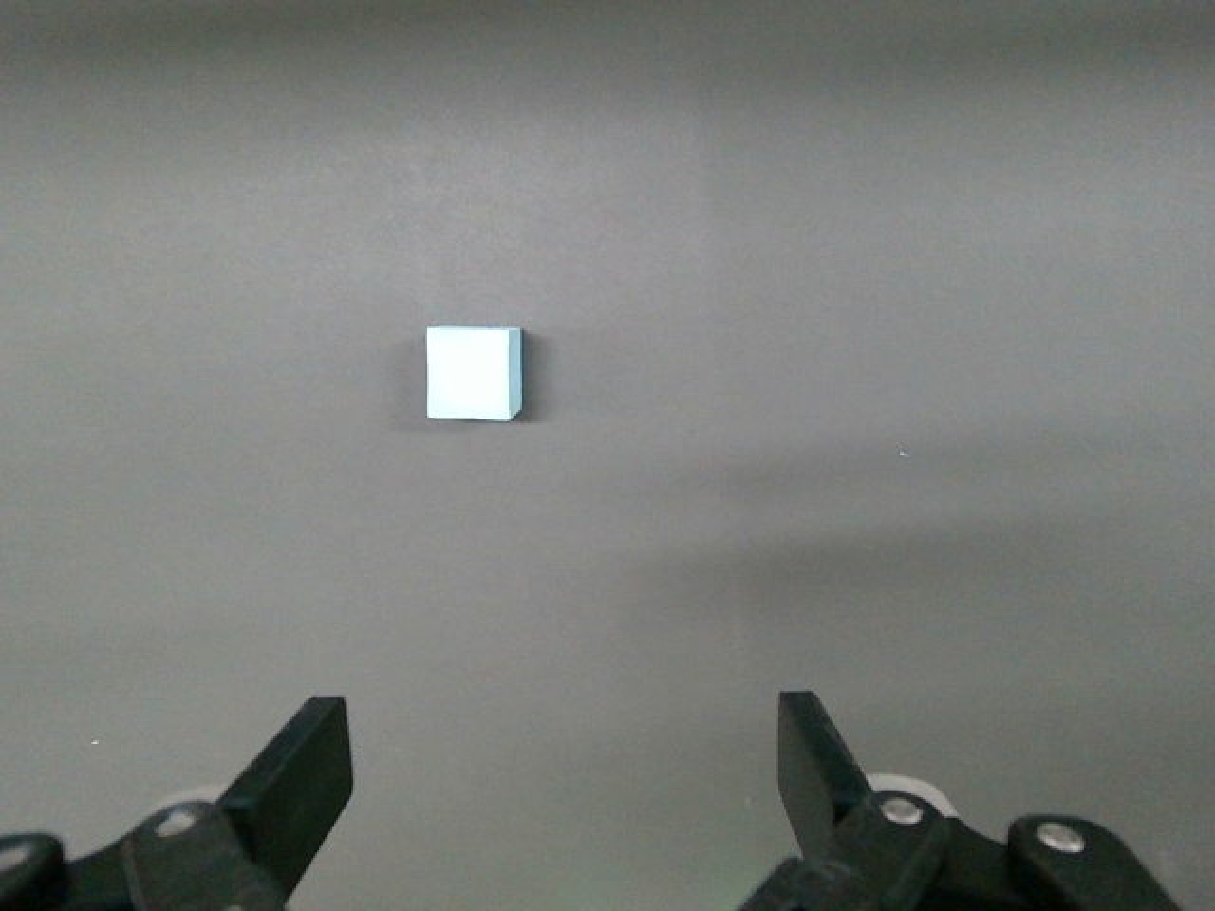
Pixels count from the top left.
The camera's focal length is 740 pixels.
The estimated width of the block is 2.5 in.
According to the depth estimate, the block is 19.8 in from the camera.
